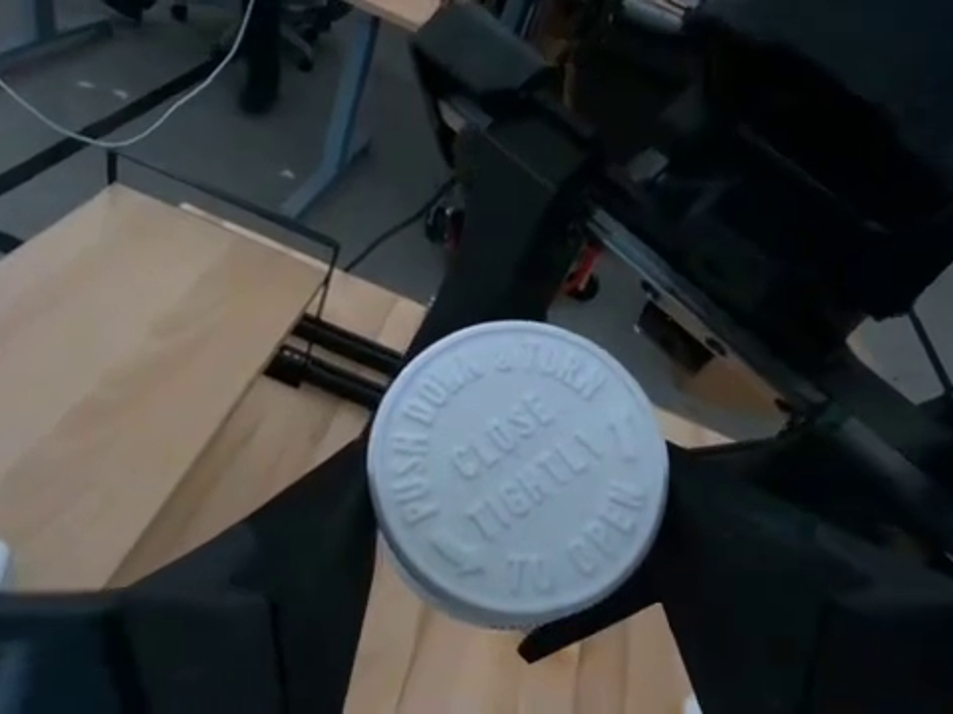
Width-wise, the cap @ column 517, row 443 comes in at 4.3 cm.
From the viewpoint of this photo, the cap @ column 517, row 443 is 9.3 cm away.
